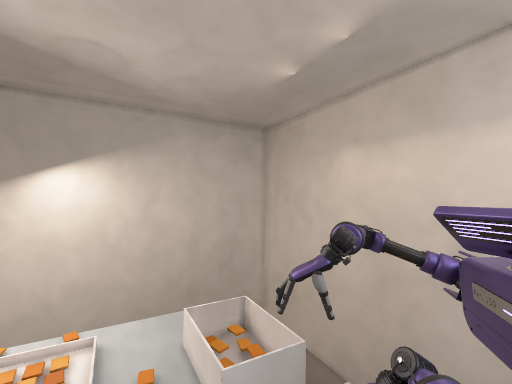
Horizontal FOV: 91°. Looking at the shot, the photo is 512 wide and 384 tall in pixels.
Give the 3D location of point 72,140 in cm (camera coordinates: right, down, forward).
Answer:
(-175.0, -49.1, 240.8)

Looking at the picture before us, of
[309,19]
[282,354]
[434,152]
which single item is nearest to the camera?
[282,354]

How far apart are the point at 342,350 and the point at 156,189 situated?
2424mm

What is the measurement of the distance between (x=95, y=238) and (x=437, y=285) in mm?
2888

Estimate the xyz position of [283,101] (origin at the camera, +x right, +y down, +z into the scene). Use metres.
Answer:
(0.269, -0.886, 2.472)

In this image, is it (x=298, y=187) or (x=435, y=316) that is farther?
(x=298, y=187)

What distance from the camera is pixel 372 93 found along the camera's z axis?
2.054 m

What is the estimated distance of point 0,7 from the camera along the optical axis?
4.143ft

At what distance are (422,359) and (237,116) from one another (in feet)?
8.954

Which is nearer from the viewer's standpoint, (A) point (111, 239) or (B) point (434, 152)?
(B) point (434, 152)

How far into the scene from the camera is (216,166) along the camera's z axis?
3123 millimetres

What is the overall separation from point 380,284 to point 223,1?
6.956 ft

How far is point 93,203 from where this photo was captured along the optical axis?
8.159 feet

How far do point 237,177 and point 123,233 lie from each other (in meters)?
1.444

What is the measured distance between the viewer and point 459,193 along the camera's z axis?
1.527 meters

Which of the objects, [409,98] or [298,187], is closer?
[409,98]

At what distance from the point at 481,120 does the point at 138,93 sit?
2.570m

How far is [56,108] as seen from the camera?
2.350 meters

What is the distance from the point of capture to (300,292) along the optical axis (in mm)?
2789

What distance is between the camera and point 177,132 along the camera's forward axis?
289.3cm

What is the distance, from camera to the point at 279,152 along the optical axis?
3.190m

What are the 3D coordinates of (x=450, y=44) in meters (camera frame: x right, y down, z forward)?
(1.176, -0.892, 1.526)

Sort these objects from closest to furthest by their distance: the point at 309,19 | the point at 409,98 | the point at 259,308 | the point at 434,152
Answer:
the point at 309,19 < the point at 259,308 < the point at 434,152 < the point at 409,98
